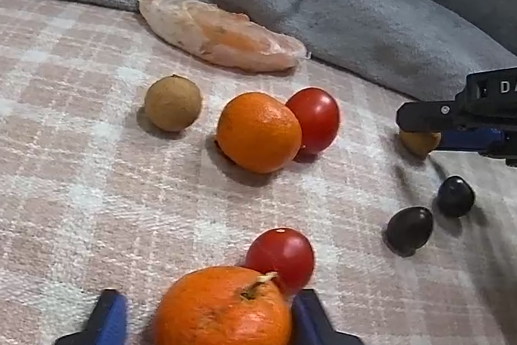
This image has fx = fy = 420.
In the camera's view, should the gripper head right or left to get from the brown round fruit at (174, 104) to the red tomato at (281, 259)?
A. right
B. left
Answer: A
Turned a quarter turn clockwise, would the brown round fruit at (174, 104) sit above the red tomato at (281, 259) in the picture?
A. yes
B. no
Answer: A
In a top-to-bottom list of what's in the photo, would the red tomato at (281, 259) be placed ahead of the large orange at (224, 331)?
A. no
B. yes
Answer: B
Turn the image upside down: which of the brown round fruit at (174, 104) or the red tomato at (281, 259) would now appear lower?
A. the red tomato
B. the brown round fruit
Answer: B
